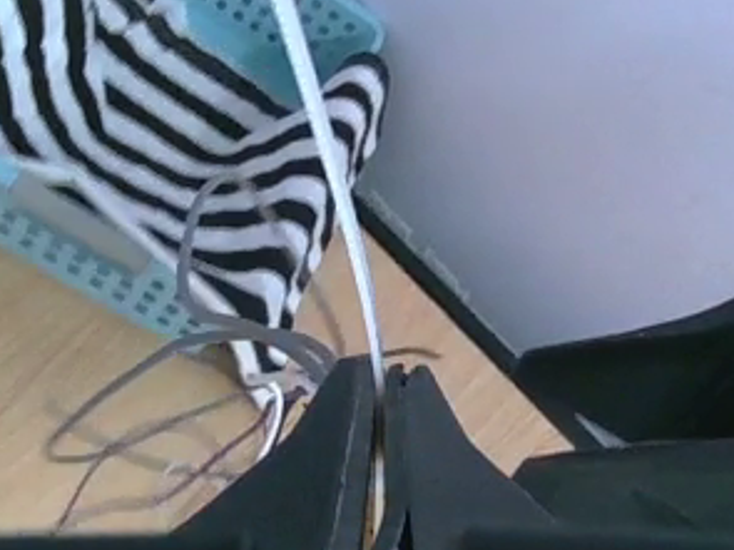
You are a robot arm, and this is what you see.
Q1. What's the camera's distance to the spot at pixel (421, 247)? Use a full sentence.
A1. The spot at pixel (421, 247) has a depth from the camera of 0.773 m.

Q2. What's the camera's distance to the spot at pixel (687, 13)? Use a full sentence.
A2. The spot at pixel (687, 13) has a depth from the camera of 0.595 m.

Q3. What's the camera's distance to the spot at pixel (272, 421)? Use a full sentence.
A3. The spot at pixel (272, 421) has a depth from the camera of 0.601 m.

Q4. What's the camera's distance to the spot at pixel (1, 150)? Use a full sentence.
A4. The spot at pixel (1, 150) has a depth from the camera of 0.535 m.

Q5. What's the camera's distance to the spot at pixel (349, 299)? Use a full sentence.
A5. The spot at pixel (349, 299) has a depth from the camera of 0.682 m.

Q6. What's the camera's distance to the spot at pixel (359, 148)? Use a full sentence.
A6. The spot at pixel (359, 148) has a depth from the camera of 0.666 m.

